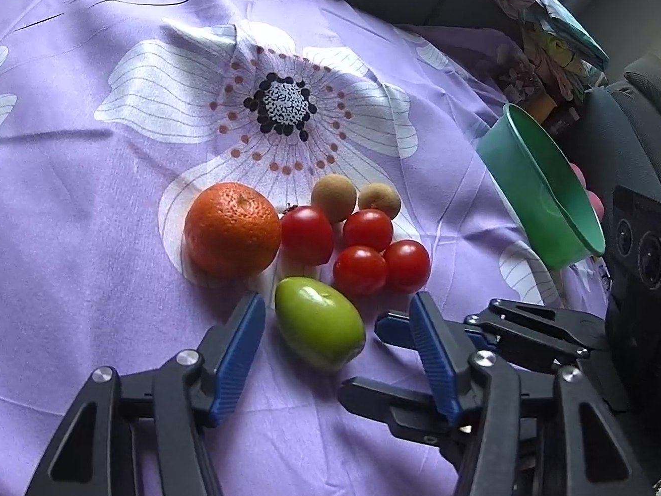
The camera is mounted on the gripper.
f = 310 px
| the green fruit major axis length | 44 mm |
